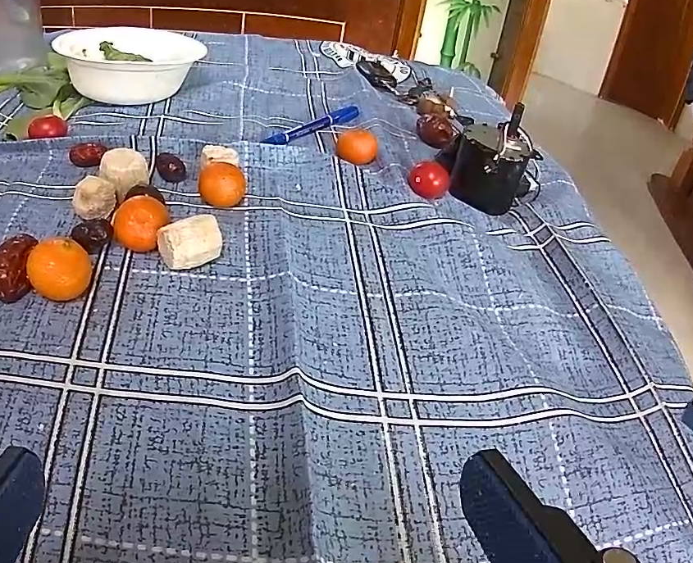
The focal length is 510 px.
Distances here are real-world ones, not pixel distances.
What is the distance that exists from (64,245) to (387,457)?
0.19 meters

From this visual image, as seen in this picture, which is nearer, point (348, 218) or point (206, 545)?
point (206, 545)

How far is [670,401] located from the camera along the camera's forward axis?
254mm

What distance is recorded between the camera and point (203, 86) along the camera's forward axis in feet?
1.55

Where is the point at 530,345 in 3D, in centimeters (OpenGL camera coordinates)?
(11.1, -3.6, -28.7)

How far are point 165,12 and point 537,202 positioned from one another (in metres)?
0.87

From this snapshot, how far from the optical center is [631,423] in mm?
246

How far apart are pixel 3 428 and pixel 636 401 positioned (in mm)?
332

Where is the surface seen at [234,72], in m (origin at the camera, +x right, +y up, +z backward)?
(-0.115, 0.233, -0.513)

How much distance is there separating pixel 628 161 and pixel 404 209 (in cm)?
325.0

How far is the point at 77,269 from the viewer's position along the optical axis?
23.3cm

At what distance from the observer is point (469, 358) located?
26.3cm

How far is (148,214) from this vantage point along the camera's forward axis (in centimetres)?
27.0

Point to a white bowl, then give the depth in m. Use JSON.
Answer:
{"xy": [130, 64], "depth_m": 0.371}

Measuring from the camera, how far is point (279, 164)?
1.235 feet

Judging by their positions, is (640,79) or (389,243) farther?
(640,79)

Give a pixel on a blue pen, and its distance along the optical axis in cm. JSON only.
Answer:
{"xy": [311, 125], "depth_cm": 43.5}

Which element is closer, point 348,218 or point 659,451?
point 659,451

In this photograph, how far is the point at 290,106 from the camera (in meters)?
0.47

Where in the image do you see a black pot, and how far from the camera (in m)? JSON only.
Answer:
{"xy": [494, 166], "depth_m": 0.360}

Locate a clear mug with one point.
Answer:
(3,15)
